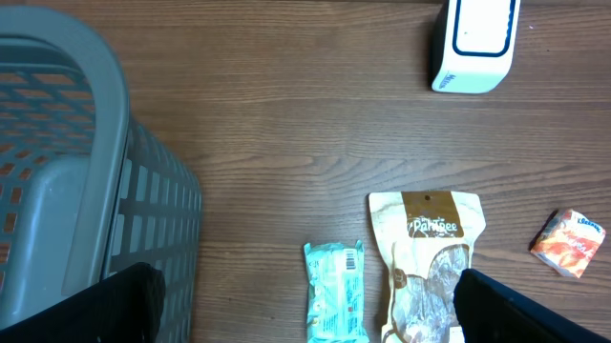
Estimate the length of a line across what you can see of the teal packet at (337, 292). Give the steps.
True size ~ 6.8 cm
Edges: (308, 294), (363, 292)
Size in the image = sqrt((363 - 308)**2 + (294 - 292)**2) = 55 px
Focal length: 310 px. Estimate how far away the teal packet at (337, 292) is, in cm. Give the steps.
Depth = focal length * true size / size in the image = 310 * 6.8 / 55 = 38.3 cm
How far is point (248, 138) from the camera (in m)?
0.448
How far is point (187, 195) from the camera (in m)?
0.343
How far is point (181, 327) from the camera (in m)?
0.341
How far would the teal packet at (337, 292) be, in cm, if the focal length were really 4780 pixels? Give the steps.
Depth = focal length * true size / size in the image = 4780 * 6.8 / 55 = 591.0 cm
